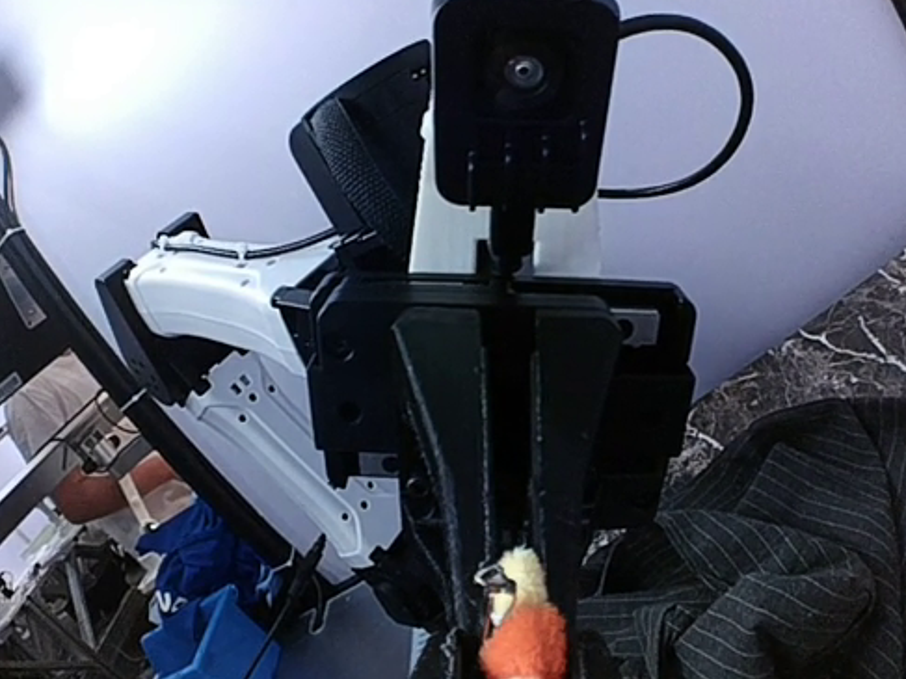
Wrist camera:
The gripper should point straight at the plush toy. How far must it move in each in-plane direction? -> 1 millimeter right, then 12 millimeters up
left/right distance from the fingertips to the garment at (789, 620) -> 125 millimeters right
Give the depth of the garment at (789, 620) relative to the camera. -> 253 millimeters
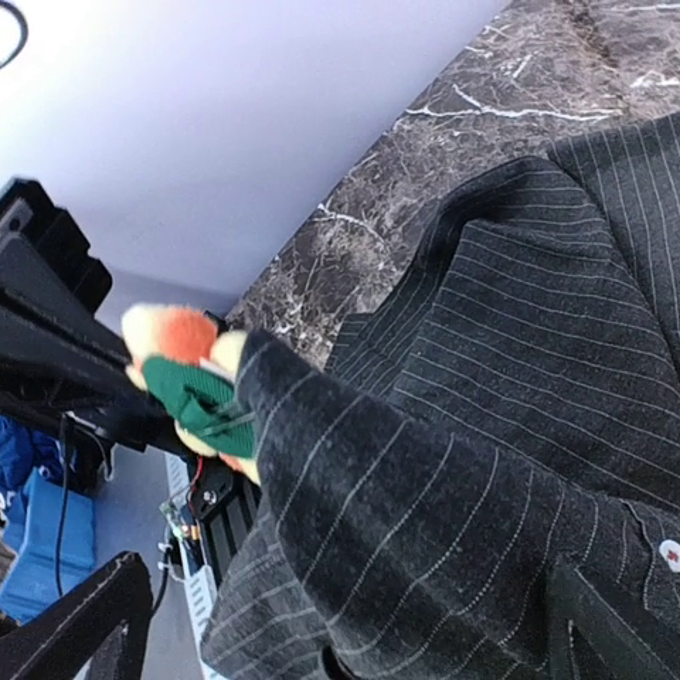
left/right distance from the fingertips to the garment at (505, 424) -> 78 millimeters right
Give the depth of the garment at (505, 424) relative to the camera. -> 233 millimeters
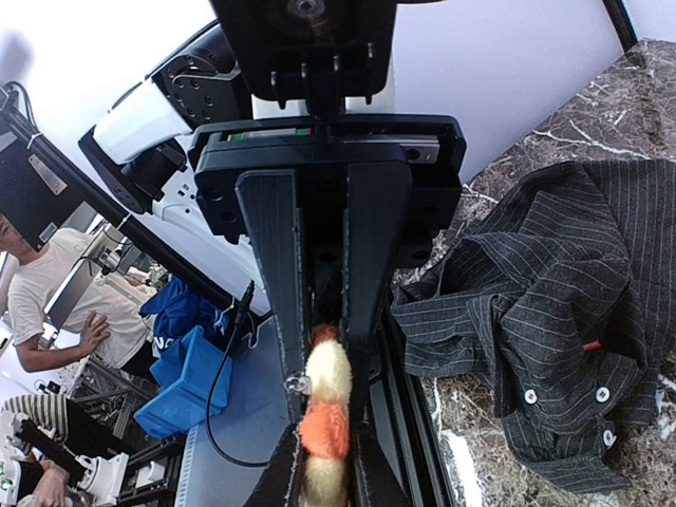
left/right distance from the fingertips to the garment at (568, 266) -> 155 millimeters right
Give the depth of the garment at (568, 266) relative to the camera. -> 200 millimeters
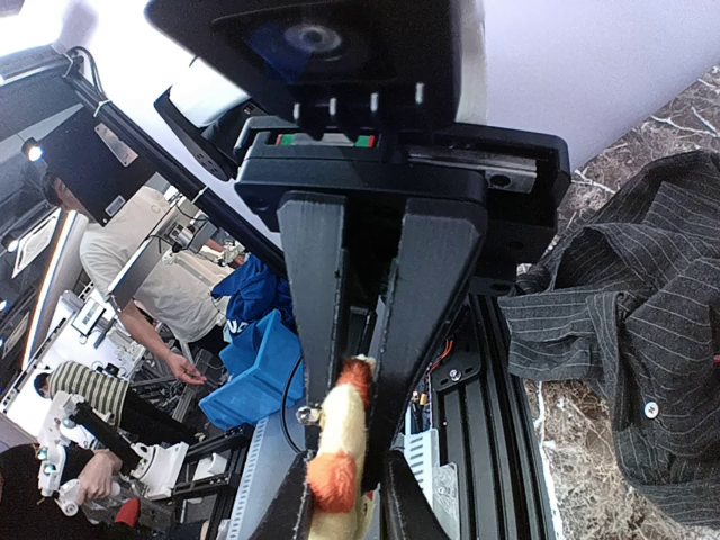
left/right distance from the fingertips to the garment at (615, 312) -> 192 millimeters right
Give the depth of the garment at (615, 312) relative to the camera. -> 233 millimeters
